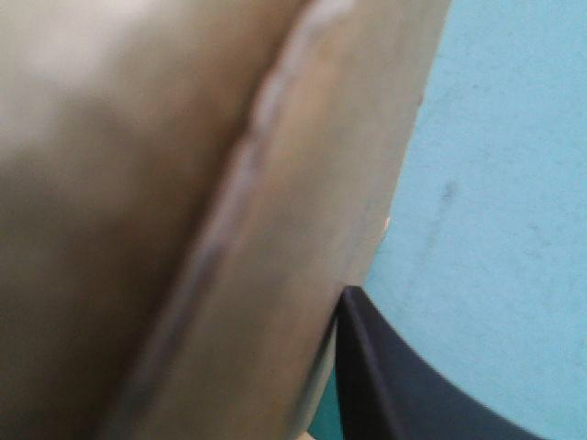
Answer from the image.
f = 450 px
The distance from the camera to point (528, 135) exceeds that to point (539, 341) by 29 mm.
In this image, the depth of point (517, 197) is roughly 209 mm.
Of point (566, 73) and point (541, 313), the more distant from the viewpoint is point (566, 73).
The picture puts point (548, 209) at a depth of 206 mm.
